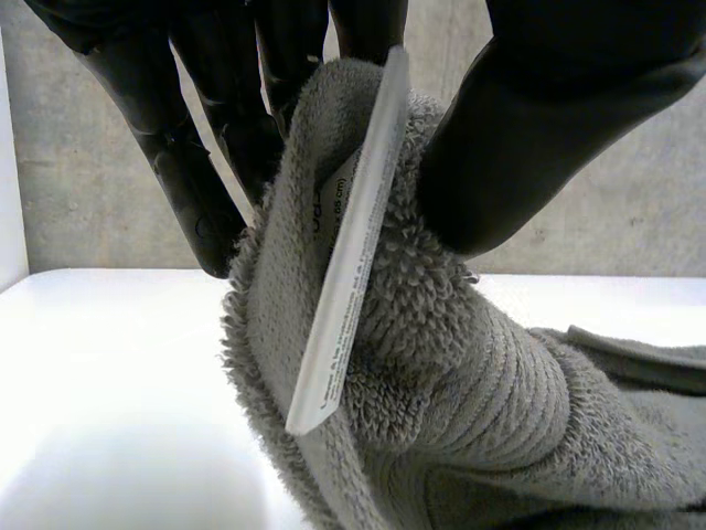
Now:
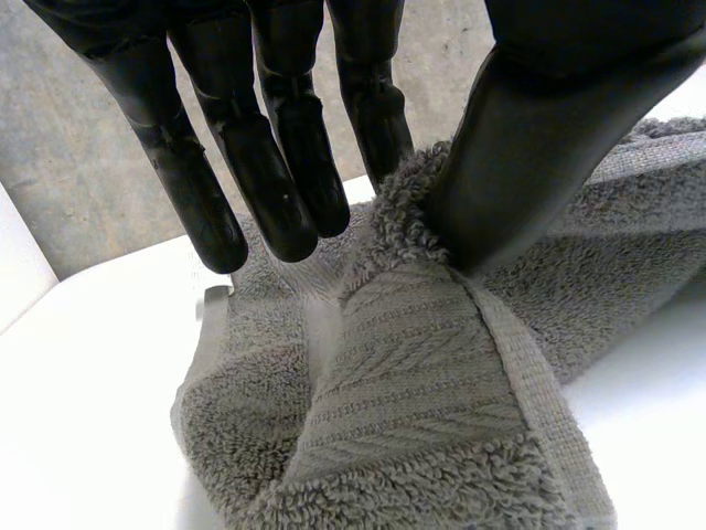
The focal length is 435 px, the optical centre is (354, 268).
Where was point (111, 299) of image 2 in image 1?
[87, 324]
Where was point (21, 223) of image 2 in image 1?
[17, 202]
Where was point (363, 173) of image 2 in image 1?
hidden
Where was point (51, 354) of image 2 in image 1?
[1, 378]
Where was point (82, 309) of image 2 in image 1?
[50, 325]
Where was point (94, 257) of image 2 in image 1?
[77, 259]
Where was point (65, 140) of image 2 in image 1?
[101, 138]
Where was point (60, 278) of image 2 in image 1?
[31, 270]
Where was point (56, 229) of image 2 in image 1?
[51, 218]
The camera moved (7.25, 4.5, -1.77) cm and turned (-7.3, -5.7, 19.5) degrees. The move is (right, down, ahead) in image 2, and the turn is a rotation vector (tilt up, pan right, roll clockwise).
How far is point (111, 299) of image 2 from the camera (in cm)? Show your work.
Match in image 1: (87, 324)
Lens distortion: small
With the camera's turn undone = (87, 324) rotated by (7.3, 5.7, -19.5) degrees = (169, 341)
Shift in x = 169 - 111 = 58 px
Pixels from centre = 169 - 354 = -185 px
Depth = (focal length × move right - pixels from centre × move ahead) / shift = (435 × 7.25 - (-185) × (-1.77)) / 58 = (3153.75 - 327.45) / 58 = 2826.3 / 58 = 48.7 cm
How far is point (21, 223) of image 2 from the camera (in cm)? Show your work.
Match in image 1: (17, 202)
Lens distortion: small
With the camera's turn undone = (17, 202) rotated by (7.3, 5.7, -19.5) degrees = (67, 256)
Shift in x = 67 - 21 = 46 px
Pixels from centre = 67 - 354 = -287 px
Depth = (focal length × move right - pixels from centre × move ahead) / shift = (435 × 7.25 - (-287) × (-1.77)) / 46 = (3153.75 - 507.99) / 46 = 2645.76 / 46 = 57.5 cm
